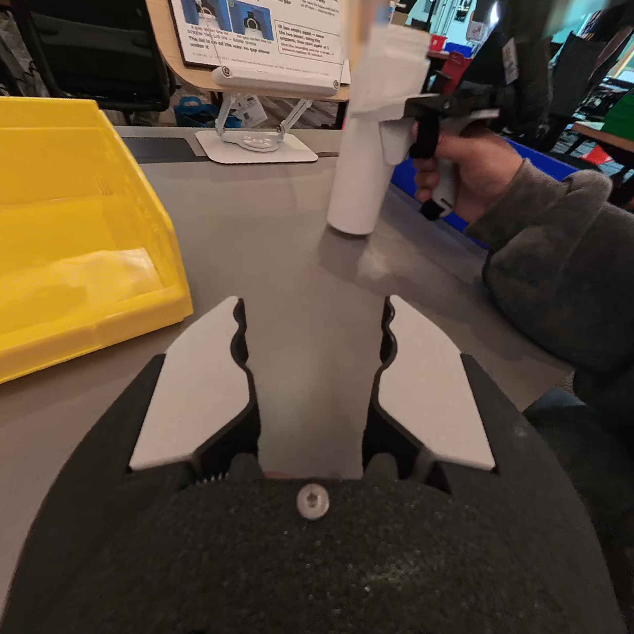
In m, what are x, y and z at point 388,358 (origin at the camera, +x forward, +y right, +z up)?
(0.098, 0.026, -0.015)

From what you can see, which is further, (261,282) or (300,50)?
(300,50)

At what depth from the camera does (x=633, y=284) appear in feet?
0.777

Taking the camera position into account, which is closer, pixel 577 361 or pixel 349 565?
pixel 349 565

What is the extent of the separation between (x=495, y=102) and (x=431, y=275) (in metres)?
0.184

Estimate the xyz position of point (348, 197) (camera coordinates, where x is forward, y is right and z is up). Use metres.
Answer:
(0.341, 0.040, 0.153)

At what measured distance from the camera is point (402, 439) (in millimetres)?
65

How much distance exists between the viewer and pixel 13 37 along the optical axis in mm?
1763

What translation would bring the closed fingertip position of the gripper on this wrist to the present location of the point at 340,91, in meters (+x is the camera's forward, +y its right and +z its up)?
(0.343, 0.045, 0.401)

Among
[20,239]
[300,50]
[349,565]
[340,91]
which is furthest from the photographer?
[340,91]

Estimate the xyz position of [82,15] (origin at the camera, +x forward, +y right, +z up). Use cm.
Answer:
(110.7, -97.6, 125.5)

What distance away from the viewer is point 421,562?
42 mm

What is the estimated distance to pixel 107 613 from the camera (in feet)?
0.123

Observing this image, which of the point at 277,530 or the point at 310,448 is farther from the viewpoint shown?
the point at 310,448

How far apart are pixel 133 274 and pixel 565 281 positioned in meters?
0.441

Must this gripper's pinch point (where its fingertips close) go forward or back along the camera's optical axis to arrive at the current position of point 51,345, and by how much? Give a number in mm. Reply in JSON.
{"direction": "forward", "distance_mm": 30}

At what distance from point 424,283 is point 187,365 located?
12.82 inches

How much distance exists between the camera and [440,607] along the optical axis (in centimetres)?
3.8

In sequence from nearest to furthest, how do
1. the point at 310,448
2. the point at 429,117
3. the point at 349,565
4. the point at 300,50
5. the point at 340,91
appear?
1. the point at 349,565
2. the point at 310,448
3. the point at 429,117
4. the point at 300,50
5. the point at 340,91

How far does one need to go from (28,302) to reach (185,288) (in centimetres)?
15.8

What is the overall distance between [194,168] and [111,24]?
1390 mm

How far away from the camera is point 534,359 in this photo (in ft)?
0.951

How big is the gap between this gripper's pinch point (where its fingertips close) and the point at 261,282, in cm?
17.4

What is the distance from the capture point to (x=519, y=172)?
26.4 cm

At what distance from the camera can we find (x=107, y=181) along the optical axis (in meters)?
0.352

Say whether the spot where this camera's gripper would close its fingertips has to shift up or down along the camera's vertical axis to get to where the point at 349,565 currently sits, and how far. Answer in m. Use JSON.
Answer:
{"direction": "down", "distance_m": 0.049}

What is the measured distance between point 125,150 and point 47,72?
1657 millimetres
